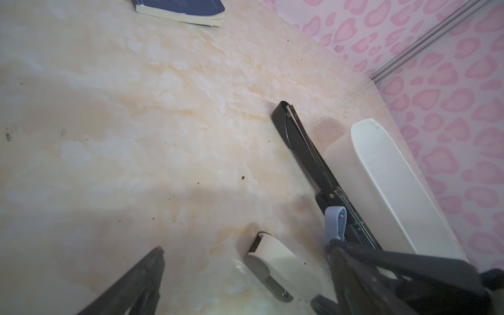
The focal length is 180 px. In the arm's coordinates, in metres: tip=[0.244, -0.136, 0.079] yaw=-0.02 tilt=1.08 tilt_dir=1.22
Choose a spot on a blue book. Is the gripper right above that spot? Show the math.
Blue book: pixel (203, 12)
Spot straight below the gripper: (199, 262)
Gap right in the image ~ -0.039 m (measured in the arm's xy plane; from this camera angle, the point appears right of the landing spot)
Gap up in the image ~ 0.309 m
Image right, in the arm's axes = (cos(yaw), sin(yaw)) = (cos(-0.02), sin(-0.02)) = (1.000, -0.020)
Image up, in the arm's axes = (-sin(yaw), cos(yaw)) = (0.020, 1.000)
Move = gap right * image right + gap up * image up = -0.039 * (1.000, -0.020) + 0.309 * (0.020, 1.000) = (-0.033, 0.310) m
New position = tip + move = (0.244, -0.136) + (-0.033, 0.310) = (0.211, 0.174) m
Length of the move = sqrt((-0.033)**2 + 0.310**2) = 0.312 m
Lined up (within 0.02 m)? 0.312 >= 0.02, so no
